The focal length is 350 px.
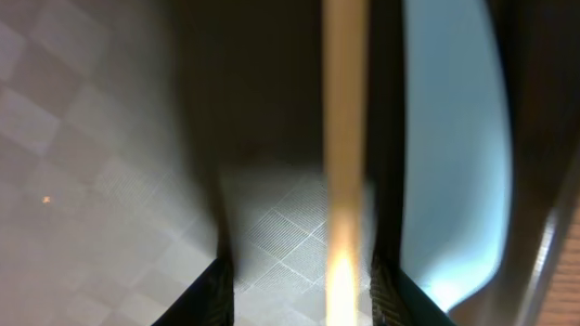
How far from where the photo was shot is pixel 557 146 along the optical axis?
7.5 centimetres

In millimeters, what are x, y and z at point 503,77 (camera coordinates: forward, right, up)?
(67, 42, 17)

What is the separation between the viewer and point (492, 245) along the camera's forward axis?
0.263ft

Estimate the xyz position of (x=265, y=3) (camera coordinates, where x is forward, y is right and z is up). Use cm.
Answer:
(6.5, -0.5, 3.0)

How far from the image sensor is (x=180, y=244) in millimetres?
95

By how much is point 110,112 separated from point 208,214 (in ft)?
0.11

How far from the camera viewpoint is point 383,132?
0.07 meters

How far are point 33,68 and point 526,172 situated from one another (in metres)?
0.11

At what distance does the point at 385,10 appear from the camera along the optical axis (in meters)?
0.06

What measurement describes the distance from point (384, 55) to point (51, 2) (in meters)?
0.07

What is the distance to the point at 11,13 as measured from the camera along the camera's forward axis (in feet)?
0.23

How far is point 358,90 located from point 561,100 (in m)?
0.04

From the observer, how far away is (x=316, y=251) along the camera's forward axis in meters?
0.09

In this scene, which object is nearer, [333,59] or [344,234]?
[333,59]

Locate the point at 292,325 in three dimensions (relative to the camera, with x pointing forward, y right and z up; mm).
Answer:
(107, 1, -49)

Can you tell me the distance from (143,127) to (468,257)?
0.265 ft

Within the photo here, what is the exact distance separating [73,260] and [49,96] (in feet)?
0.16

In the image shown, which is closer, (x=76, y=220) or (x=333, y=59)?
(x=333, y=59)

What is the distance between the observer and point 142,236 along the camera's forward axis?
0.310 ft

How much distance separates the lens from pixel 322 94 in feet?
0.24
